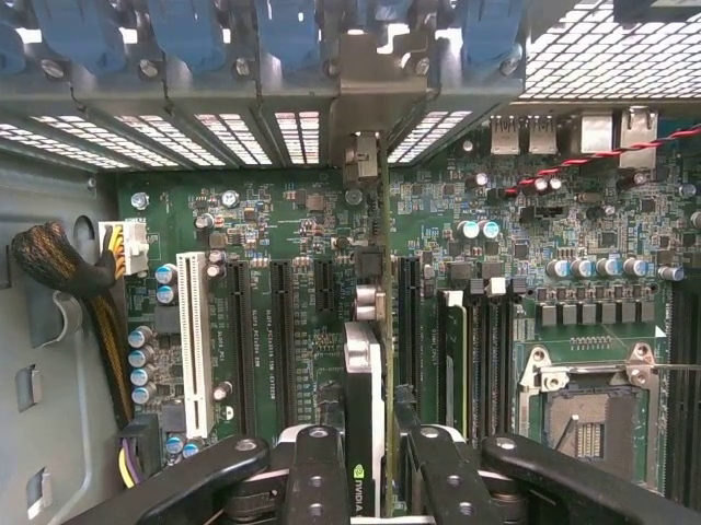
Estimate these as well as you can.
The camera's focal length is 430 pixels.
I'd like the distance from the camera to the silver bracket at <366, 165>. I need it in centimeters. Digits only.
13.8

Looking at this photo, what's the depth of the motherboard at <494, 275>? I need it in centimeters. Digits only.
21.2

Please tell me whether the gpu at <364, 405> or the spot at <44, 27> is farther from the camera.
gpu at <364, 405>

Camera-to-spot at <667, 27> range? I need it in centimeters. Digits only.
11.3

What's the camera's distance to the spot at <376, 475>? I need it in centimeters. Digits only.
13.4

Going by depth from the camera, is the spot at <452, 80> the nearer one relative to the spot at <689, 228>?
yes

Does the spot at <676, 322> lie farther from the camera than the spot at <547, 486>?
yes

